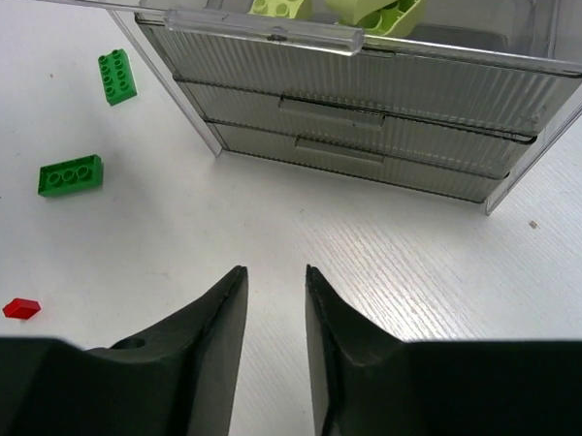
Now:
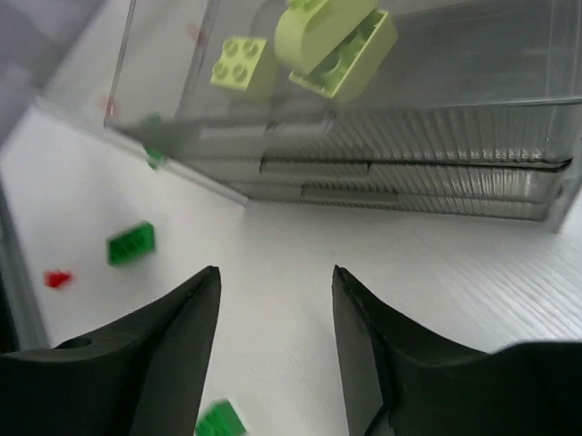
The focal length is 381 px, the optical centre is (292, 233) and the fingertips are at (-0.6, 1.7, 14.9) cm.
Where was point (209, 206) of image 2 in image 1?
[174, 150]
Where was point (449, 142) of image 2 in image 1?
[457, 102]
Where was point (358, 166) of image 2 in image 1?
[375, 116]
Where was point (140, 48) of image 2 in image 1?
out of view
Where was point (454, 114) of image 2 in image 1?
[477, 70]
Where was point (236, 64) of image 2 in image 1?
[279, 3]
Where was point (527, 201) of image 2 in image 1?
[487, 176]
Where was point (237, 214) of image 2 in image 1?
[205, 164]
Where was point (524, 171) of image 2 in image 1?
[505, 141]
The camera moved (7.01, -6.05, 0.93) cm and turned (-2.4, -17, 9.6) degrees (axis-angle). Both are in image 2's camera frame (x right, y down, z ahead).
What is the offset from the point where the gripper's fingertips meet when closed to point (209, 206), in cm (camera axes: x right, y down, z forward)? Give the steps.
Same point in image 1: (174, 150)
Lens distortion: small
Corrected for the turn = (174, 150) rotated by (2.4, 17, -9.6) degrees = (277, 149)
Disparity in x = 277 - 209 = 68 px
Pixels from centre = 277 - 292 = -15 px
Depth = (focal length * move right - pixels from centre * move ahead) / disparity = (381 * 7.01 - (-15) * 0.93) / 68 = (2670.81 - (-13.95)) / 68 = 2684.76 / 68 = 39.5 cm
Right of the camera = (x - centre x) * depth / focal length = (209 - 292) * 39.5 / 381 = -8.6 cm
Down from the camera = (y - centre y) * depth / focal length = (206 - 233) * 39.5 / 381 = -2.8 cm
Offset = (right, down, depth) - fingertips = (-8.6, -2.8, 39.5) - (-0.6, 1.7, 14.9) = (-8.0, -4.5, 24.6) cm
Between the fingers? no
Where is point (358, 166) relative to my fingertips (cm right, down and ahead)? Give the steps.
Same point in image 1: (375, 116)
Lens distortion: small
Corrected for the turn = (375, 116) rotated by (2.4, 17, -9.6) degrees = (481, 60)
Disparity in x = 481 - 358 = 123 px
Pixels from centre = 481 - 292 = 189 px
Depth = (focal length * move right - pixels from centre * move ahead) / disparity = (381 * 7.01 - 189 * 0.93) / 123 = (2670.81 - 175.77) / 123 = 2495.04 / 123 = 20.3 cm
Right of the camera = (x - centre x) * depth / focal length = (358 - 292) * 20.3 / 381 = 3.5 cm
Down from the camera = (y - centre y) * depth / focal length = (166 - 233) * 20.3 / 381 = -3.6 cm
Offset = (right, down, depth) - fingertips = (3.5, -3.6, 20.3) - (-0.6, 1.7, 14.9) = (4.1, -5.3, 5.4) cm
Between the fingers? no
